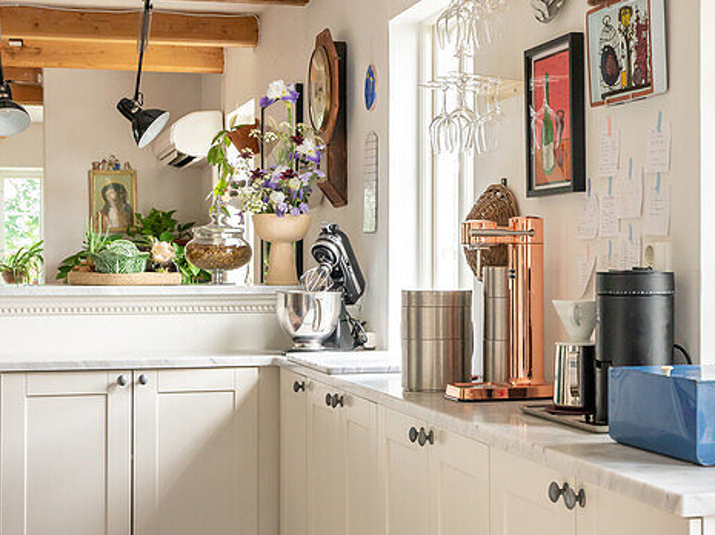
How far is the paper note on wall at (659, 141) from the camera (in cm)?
272.5
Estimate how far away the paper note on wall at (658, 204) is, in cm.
274.6
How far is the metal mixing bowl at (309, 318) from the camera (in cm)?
454.7
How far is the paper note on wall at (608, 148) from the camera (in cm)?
295.9
